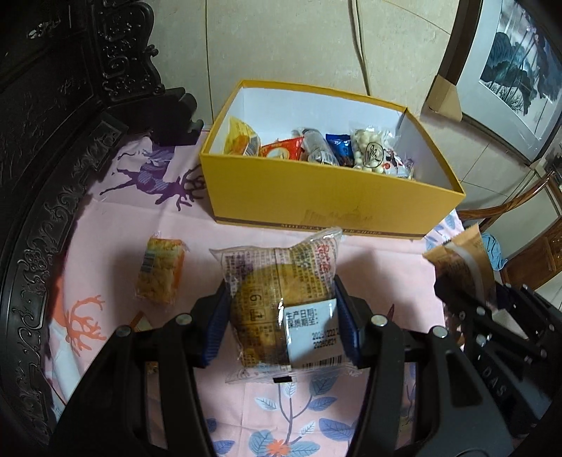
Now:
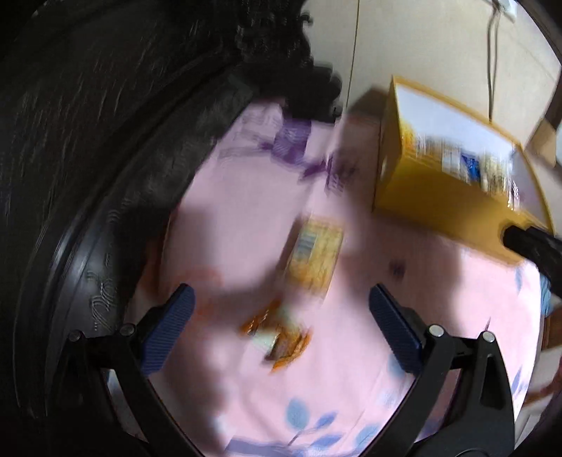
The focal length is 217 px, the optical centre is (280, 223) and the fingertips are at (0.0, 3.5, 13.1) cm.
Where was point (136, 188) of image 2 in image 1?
[33, 238]
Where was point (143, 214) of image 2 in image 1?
[40, 258]
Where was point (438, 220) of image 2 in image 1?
[284, 213]
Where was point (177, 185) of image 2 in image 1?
[60, 229]
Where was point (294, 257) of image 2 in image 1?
[139, 275]
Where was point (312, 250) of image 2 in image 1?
[152, 266]
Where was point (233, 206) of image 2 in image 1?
[106, 239]
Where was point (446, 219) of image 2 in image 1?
[292, 210]
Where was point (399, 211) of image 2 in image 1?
[236, 214]
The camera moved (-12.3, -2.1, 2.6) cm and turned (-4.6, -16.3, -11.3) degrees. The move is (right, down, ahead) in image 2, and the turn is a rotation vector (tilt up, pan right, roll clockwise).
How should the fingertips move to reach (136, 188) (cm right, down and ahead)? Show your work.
Match in image 1: (33, 238)
Lens distortion: too large to triangulate
Depth by eye ≈ 20.4 cm
Right of the camera ≈ -16.4 cm
Down from the camera ≈ -4.0 cm
Offset = (right, down, depth) - fingertips = (-16.4, -4.0, 20.4) - (0.0, 3.5, 13.1) = (-16.4, -7.5, 7.3) cm
Between the fingers? no
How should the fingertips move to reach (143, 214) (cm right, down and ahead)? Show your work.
Match in image 1: (40, 258)
Lens distortion: too large to triangulate
Depth by eye ≈ 20.7 cm
Right of the camera ≈ -15.3 cm
Down from the camera ≈ -1.1 cm
Offset = (right, down, depth) - fingertips = (-15.3, -1.1, 20.7) - (0.0, 3.5, 13.1) = (-15.3, -4.6, 7.6) cm
Between the fingers? no
